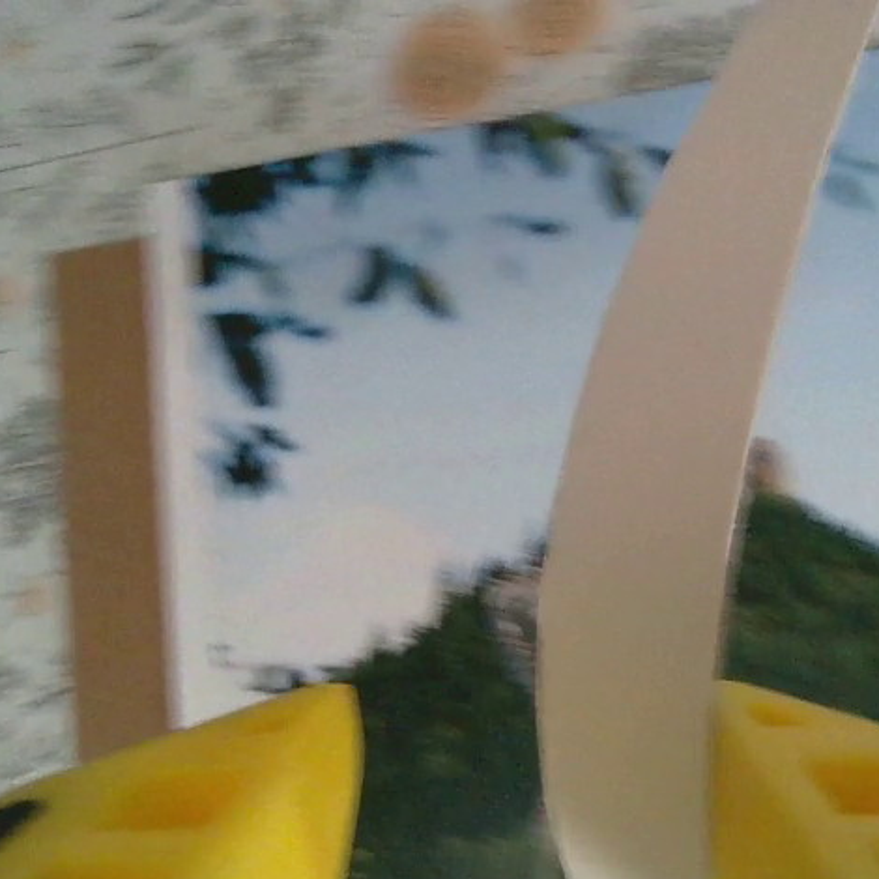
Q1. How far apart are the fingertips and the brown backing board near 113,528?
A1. About 22.8 centimeters

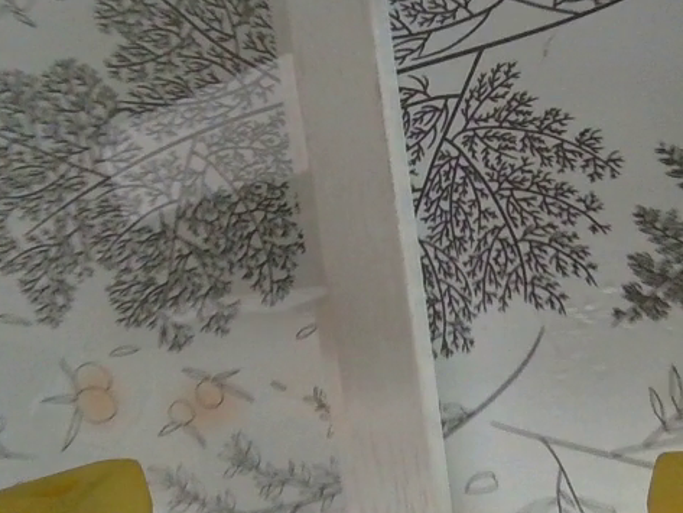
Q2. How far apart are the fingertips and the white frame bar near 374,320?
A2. About 3.5 centimeters

